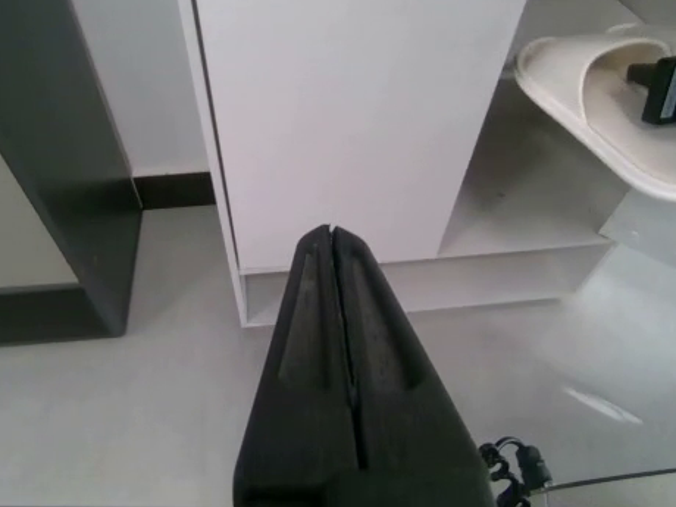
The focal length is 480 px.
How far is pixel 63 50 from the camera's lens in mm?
427

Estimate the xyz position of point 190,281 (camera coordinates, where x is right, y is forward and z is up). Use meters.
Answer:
(-0.181, 0.571, -0.034)

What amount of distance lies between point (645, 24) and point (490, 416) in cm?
39.9

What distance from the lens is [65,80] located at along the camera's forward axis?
42.6 cm

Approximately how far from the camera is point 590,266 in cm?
55.2

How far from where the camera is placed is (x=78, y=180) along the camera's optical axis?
0.436 metres

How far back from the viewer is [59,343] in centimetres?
50.8

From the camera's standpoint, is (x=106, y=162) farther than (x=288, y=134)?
Yes

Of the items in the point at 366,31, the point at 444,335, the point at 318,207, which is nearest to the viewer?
the point at 366,31

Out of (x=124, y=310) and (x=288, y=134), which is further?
(x=124, y=310)

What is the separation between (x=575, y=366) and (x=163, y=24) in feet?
1.875

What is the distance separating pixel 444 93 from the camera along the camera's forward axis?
34.4cm

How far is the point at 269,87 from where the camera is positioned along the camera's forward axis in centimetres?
31.8

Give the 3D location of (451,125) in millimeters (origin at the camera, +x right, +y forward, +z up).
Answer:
(83, 367, 95)

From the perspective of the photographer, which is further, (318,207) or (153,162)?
(153,162)

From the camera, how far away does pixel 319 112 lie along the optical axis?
0.339 meters

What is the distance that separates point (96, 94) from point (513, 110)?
19.54 inches

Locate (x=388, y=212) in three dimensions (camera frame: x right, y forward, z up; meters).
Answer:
(0.043, 0.428, 0.036)

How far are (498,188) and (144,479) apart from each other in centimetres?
47.7

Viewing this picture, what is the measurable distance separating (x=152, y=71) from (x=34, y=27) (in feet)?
0.482

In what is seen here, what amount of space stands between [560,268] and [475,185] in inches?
5.63

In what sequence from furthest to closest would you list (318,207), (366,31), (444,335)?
1. (444,335)
2. (318,207)
3. (366,31)

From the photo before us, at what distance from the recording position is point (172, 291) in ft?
1.839
